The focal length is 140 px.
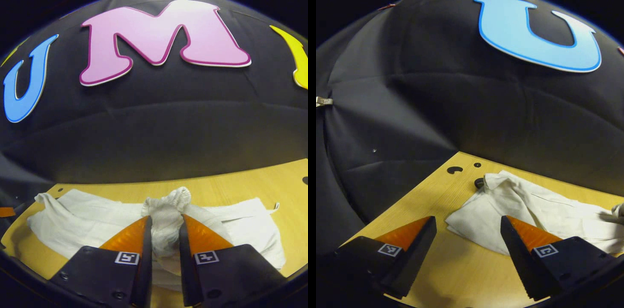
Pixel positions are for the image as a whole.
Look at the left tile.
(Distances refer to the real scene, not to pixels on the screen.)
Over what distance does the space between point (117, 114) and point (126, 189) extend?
0.26 m

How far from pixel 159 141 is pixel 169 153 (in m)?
0.04

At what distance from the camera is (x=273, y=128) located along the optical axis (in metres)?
0.26

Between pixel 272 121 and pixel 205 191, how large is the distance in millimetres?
282

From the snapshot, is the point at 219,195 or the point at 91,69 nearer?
the point at 91,69

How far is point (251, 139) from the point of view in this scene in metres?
0.28

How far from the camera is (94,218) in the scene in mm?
304

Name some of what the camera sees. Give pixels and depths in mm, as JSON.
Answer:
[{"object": "trousers", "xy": [82, 222], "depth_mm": 290}]

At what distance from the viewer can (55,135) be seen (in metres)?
0.33

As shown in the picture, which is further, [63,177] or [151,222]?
[63,177]

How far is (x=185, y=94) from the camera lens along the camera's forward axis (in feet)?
0.81

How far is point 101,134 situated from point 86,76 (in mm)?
166

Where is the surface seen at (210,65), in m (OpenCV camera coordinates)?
(0.105, -0.200, 0.199)

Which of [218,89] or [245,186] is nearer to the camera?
[218,89]

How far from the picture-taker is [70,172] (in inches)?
16.68

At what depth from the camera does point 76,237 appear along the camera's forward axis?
0.24 meters

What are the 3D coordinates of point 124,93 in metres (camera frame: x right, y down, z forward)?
(-0.063, -0.142, 0.256)

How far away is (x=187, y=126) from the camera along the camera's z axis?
288mm
